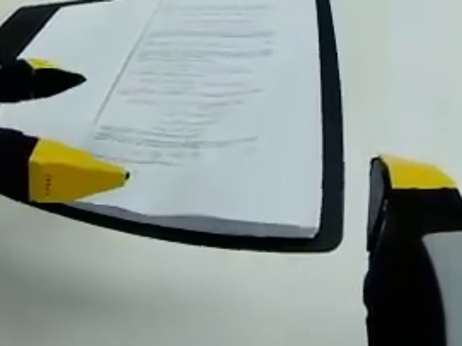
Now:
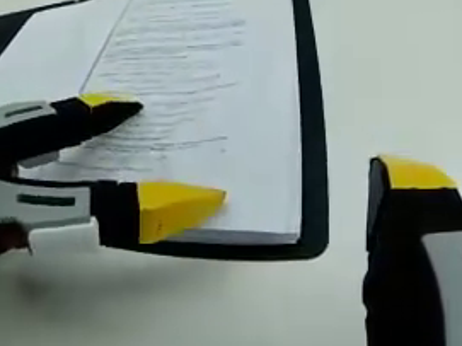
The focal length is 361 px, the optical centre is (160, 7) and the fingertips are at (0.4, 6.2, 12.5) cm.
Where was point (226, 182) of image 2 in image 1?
[251, 179]
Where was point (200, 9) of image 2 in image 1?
[228, 17]
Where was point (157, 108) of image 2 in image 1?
[188, 108]
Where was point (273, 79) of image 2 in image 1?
[297, 87]
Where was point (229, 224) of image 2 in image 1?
[252, 216]
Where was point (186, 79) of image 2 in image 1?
[215, 83]
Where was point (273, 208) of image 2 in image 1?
[294, 205]
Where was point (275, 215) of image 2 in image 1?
[295, 211]
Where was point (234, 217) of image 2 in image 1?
[256, 211]
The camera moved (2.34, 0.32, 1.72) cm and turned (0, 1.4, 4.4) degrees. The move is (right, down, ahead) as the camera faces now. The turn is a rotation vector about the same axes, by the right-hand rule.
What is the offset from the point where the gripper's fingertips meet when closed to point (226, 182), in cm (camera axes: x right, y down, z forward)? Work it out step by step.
Same point in image 1: (251, 179)
Lens distortion: too large to triangulate
Depth by eye ≈ 18.9 cm
Right of the camera ≈ 3.8 cm
Down from the camera ≈ 10.1 cm
From the fingertips = (right, down, depth) − fingertips = (3.8, 10.1, 18.9) − (0.4, 6.2, 12.5) = (3.4, 3.9, 6.4) cm
Is that point where the fingertips would close? no
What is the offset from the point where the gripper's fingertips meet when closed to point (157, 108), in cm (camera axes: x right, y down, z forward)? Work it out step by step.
Same point in image 1: (188, 108)
Lens distortion: small
With the camera's turn undone = (188, 108) rotated by (0, -1.4, -4.4) degrees = (187, 106)
Disparity in x = 187 − 157 = 30 px
Pixels from centre = 187 − 160 = 27 px
Depth = (focal length × move right − pixels from centre × move ahead) ÷ disparity = (361 × 2.34 − 27 × 1.72) ÷ 30 = (844.74 − 46.44) ÷ 30 = 798.3 ÷ 30 = 26.6 cm
Right of the camera ≈ -0.2 cm
Down from the camera ≈ 7.6 cm
From the fingertips = (right, down, depth) − fingertips = (-0.2, 7.6, 26.6) − (0.4, 6.2, 12.5) = (-0.6, 1.4, 14.1) cm
Is that point where the fingertips would close? no
